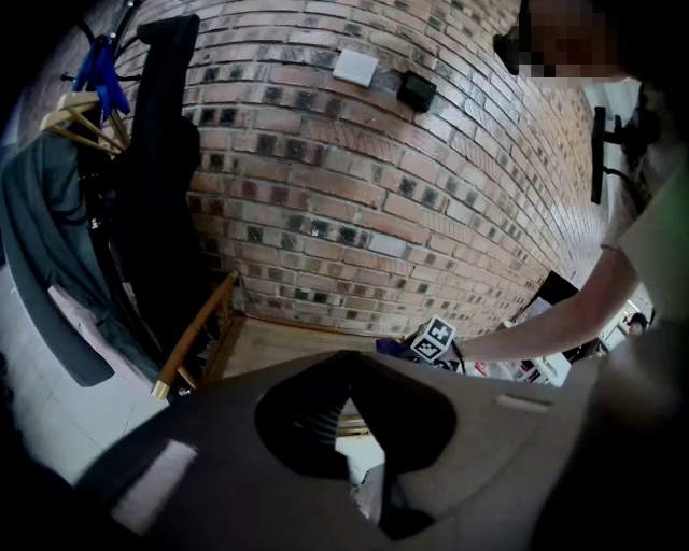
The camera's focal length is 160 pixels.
> Camera distance of pixel 377,179 (cm)? A rough figure will do. Write numbers in words.
thirty-seven centimetres
> Camera distance of pixel 262,146 (cm)? A rough figure will do. Write numbers in words.
thirty centimetres
> How far is pixel 268,207 from me, looking through this camera (cm)? A rough figure will do. Write numbers in words.
thirty-eight centimetres
> Identify the one closer to the camera: pixel 346,145 or pixel 409,237.
pixel 346,145
> Tell me if pixel 447,220 is beyond 20 centimetres from the camera.
yes
